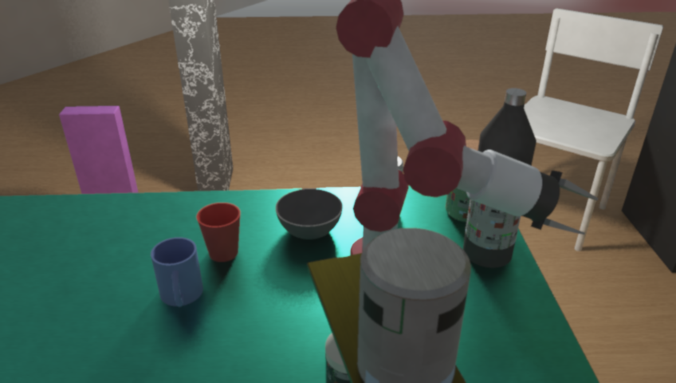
Measured from the camera, the bowl seen at (309,212) is 1129 millimeters away.
Comparing pixel (233,196) and the bottle seen at (485,221), the smaller distance from the camera belongs to the bottle seen at (485,221).
The mug seen at (178,273) has a depth from the camera of 884 millimeters.
The z-distance from the camera to the cup seen at (220,236) is 980 millimeters.
The straight-line distance between the bottle seen at (485,221) and the bowl seen at (309,212) is 346 millimeters.
In the real scene, the cup seen at (220,236) and pixel (452,195) are separated by 446 millimeters, point to point.
